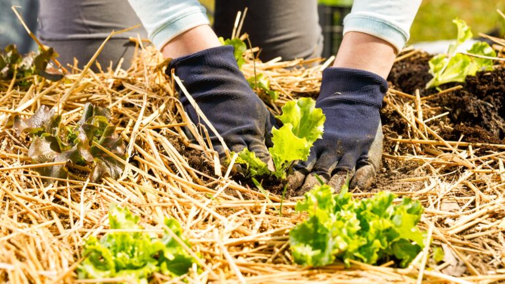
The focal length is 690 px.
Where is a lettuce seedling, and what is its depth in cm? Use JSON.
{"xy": [355, 228], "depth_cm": 78.9}
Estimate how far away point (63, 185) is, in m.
0.938
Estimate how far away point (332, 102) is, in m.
1.060
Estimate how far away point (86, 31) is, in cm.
139.9
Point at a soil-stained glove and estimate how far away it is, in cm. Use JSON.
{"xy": [346, 132], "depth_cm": 102.5}
